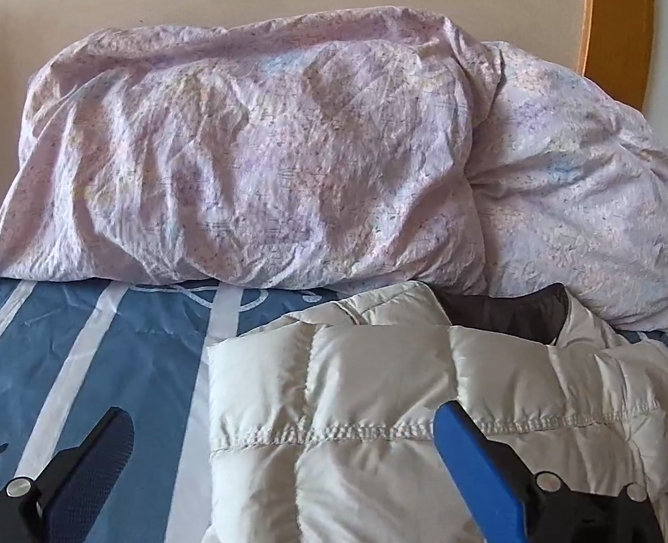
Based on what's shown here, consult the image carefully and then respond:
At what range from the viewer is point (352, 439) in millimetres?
192

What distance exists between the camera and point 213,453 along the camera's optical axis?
0.20 meters

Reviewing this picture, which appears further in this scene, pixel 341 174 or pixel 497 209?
pixel 497 209

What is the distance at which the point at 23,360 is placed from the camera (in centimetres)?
24.8

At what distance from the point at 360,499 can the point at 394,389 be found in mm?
78

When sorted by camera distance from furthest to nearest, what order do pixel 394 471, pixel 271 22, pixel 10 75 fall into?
pixel 10 75, pixel 271 22, pixel 394 471

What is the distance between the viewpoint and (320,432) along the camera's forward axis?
197 mm

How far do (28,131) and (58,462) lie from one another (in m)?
0.47

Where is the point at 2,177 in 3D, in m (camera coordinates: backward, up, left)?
(-0.467, 0.205, 0.622)

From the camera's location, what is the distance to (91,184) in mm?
314

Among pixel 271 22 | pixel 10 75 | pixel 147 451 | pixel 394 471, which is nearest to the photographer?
pixel 394 471

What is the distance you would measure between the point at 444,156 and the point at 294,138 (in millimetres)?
156

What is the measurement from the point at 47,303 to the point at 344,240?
0.34m

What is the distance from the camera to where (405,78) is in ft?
1.15

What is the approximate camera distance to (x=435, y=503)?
163mm

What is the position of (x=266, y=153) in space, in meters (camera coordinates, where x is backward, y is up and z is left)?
(-0.334, 0.114, 0.062)

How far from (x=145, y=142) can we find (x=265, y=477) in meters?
0.33

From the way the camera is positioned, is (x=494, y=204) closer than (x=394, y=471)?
No

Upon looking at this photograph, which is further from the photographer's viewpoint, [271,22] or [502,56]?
[502,56]

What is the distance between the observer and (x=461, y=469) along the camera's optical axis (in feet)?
0.29

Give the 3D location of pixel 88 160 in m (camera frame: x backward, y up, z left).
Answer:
(-0.313, 0.126, 0.256)

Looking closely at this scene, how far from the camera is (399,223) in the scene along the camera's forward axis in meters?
0.35

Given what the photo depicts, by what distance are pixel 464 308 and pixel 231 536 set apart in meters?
0.30
